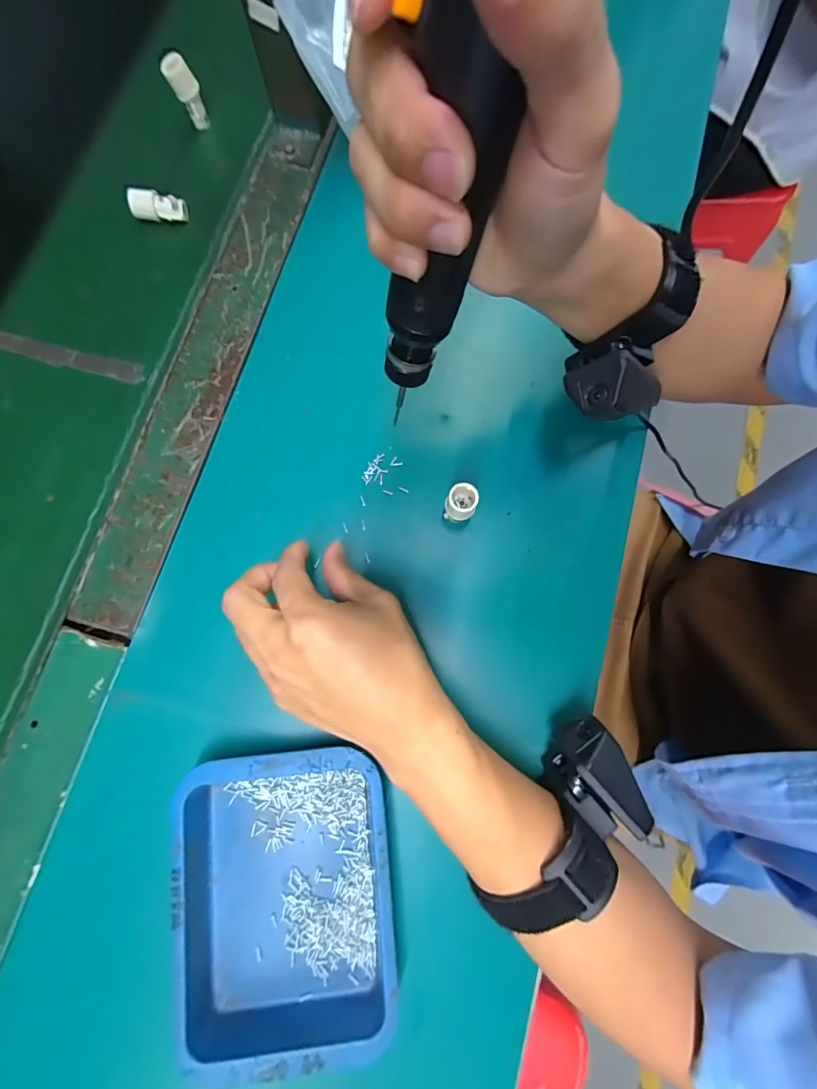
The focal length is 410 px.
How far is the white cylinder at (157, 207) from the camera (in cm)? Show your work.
Edges: (127, 202), (188, 209)
Actual size ≈ 5.1 cm
Apparent size = √((188 − 127)² + (209 − 202)²) = 61 px
Depth = focal length × actual size ÷ apparent size = 410 × 5.1 ÷ 61 = 34.3 cm
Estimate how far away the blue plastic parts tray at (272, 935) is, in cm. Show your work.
Edges: (270, 753), (293, 1075)
Actual size ≈ 18.8 cm
Apparent size = √((293 − 270)² + (1075 − 753)²) = 323 px
Depth = focal length × actual size ÷ apparent size = 410 × 18.8 ÷ 323 = 23.9 cm
